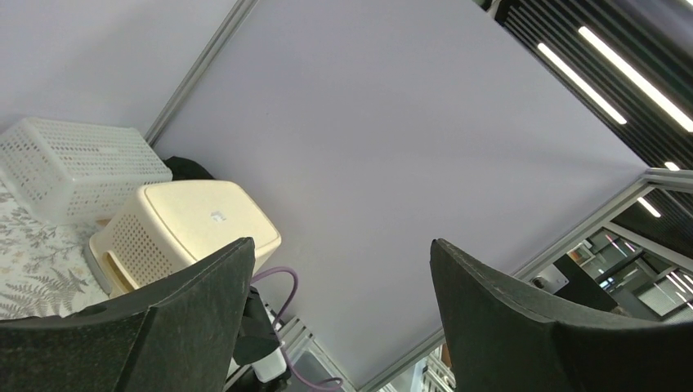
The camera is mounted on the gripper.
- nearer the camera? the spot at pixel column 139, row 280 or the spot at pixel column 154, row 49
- The spot at pixel column 139, row 280.
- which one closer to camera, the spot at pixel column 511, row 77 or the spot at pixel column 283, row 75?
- The spot at pixel column 511, row 77.
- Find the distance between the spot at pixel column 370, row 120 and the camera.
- 919 mm.
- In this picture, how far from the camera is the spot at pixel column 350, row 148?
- 950 mm.
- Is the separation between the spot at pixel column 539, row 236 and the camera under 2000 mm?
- Yes.
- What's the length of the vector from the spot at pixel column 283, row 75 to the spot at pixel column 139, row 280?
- 631 mm.
